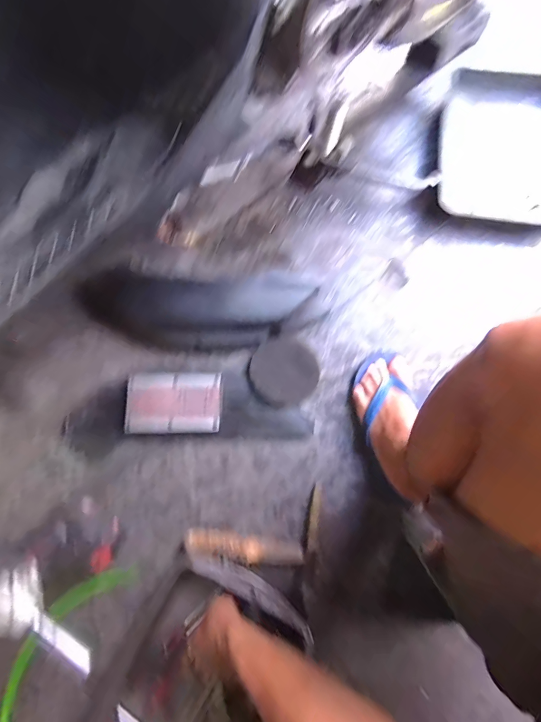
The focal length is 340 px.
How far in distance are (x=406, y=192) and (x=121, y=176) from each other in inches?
20.98

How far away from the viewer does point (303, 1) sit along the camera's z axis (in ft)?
1.23

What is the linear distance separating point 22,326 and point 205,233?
418mm

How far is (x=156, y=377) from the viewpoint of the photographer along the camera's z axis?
0.62 m

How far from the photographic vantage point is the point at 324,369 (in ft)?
2.11

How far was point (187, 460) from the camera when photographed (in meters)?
0.61

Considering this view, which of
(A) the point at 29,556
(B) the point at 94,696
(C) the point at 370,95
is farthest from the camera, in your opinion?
(C) the point at 370,95

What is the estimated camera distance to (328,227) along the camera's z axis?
697 mm

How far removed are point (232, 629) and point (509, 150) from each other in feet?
3.43

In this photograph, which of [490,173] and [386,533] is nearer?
[386,533]

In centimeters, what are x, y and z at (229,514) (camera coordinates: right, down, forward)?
(-7.1, 26.9, 59.8)

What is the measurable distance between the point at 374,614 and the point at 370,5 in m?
0.85

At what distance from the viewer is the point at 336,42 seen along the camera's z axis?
0.43 metres

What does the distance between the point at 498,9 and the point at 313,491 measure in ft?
4.21

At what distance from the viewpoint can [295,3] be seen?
1.203ft

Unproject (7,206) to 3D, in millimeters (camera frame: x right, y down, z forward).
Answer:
(-325, -191, 421)

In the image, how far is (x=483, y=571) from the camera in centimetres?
32.4

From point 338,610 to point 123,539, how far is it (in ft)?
1.20

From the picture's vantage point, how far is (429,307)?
0.69 m

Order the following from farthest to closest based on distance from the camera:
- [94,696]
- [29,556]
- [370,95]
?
[370,95] > [94,696] > [29,556]

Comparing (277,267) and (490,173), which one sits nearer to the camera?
(277,267)

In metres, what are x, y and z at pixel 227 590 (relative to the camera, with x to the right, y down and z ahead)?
(-0.067, 0.353, 0.525)
